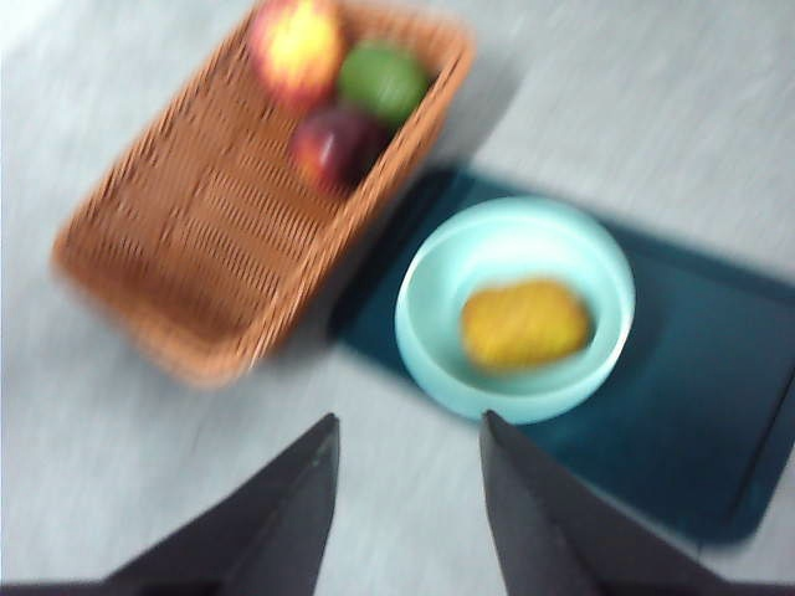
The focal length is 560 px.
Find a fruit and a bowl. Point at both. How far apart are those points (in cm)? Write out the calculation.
Fruit: pixel (381, 80), depth ≈ 37.9 cm
Bowl: pixel (503, 241), depth ≈ 32.8 cm
Gap across the image ≈ 13.6 cm
Depth gap = 37.9 − 32.8 = 5.1 cm
Straight-line distance = √(gap across the image² + depth gap²) = √(13.6² + 5.1²) = 14.5 cm
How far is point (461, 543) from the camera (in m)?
0.309
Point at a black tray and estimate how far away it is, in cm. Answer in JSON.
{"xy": [686, 433], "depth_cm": 30.1}
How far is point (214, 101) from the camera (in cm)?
42.4
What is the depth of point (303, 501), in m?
0.093
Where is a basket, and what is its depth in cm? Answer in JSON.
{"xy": [200, 242], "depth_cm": 42.1}
